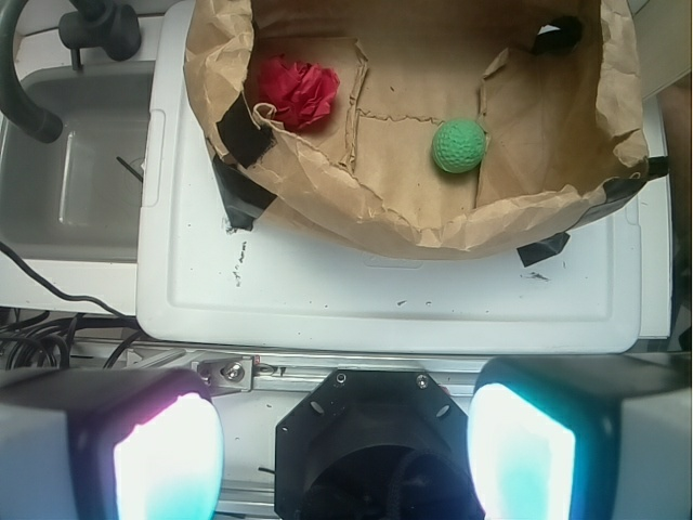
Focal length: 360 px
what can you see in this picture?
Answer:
paper bag, green ball, crumpled red thing, white plastic lid, sink, tap, cables, black tape, gripper
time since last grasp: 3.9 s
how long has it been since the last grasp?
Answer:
it's been 3.9 seconds since the last grasp.
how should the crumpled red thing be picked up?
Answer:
gently, with a light pinch so it isn't crushed
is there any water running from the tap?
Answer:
no, the tap doesn't look like it's running.
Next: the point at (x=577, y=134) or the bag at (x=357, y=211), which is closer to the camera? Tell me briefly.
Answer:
The closer one is the bag at (x=357, y=211).
